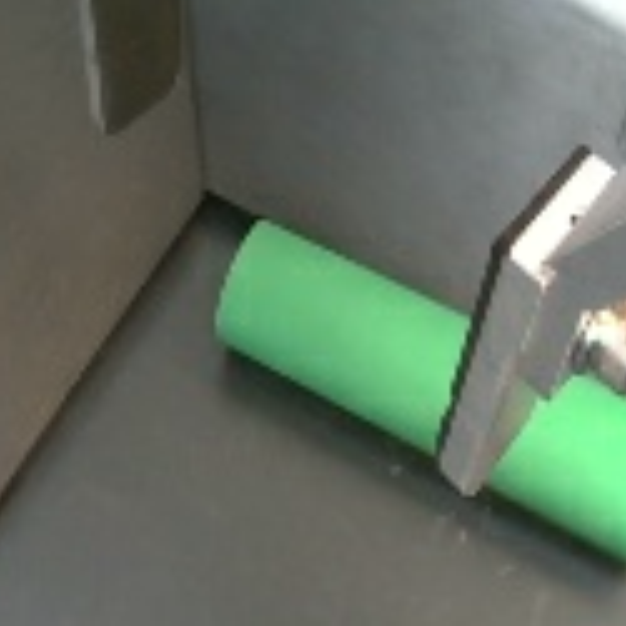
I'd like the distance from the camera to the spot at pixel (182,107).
31.8 cm
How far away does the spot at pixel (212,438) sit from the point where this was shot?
27.2 cm
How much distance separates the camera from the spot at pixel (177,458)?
26.6 cm
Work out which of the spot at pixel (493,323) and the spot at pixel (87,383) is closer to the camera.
the spot at pixel (493,323)
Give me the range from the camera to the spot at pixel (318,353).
26.6 cm
